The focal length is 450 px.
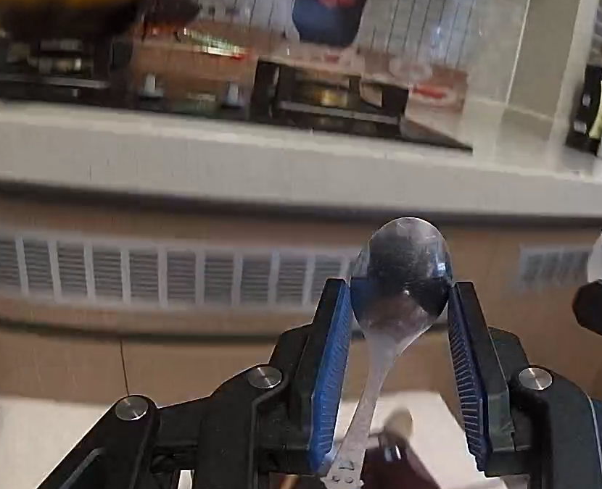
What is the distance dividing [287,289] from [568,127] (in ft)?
2.79

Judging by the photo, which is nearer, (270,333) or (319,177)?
(319,177)

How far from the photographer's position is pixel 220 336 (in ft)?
1.59

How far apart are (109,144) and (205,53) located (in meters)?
0.57

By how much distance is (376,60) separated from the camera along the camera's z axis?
94.4 cm

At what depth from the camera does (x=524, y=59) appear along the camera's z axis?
99.0 cm

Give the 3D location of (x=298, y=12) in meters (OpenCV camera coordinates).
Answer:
(-0.022, -0.486, 0.858)

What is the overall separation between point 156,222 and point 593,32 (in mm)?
1056

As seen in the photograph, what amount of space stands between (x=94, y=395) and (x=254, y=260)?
263 millimetres

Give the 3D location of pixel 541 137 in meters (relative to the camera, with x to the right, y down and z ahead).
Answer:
(0.564, -0.245, 0.921)

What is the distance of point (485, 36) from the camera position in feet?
3.19

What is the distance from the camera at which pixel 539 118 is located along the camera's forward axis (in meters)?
0.95

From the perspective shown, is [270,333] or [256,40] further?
[256,40]

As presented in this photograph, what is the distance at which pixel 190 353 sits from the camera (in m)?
0.48

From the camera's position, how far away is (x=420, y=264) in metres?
0.13

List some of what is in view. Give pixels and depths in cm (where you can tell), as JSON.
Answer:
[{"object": "metal spoon", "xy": [401, 297], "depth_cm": 13.2}, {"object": "maroon utensil holder", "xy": [395, 481], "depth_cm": 35.5}, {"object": "cloth-covered table", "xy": [32, 444]}]

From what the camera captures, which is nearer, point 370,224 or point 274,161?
point 274,161

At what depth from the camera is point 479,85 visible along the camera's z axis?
1033 mm
